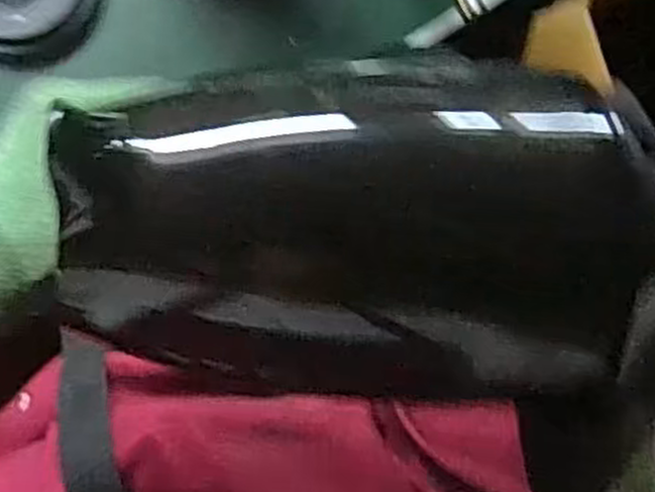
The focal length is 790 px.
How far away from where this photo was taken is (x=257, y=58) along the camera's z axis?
0.607m

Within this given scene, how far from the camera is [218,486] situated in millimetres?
468

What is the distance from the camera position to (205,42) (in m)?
0.599

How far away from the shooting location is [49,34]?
56.9 cm

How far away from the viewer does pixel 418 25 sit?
625mm

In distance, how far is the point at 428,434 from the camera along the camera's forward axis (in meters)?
0.558

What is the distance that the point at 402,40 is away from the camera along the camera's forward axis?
2.046 feet

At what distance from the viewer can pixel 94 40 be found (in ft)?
1.914
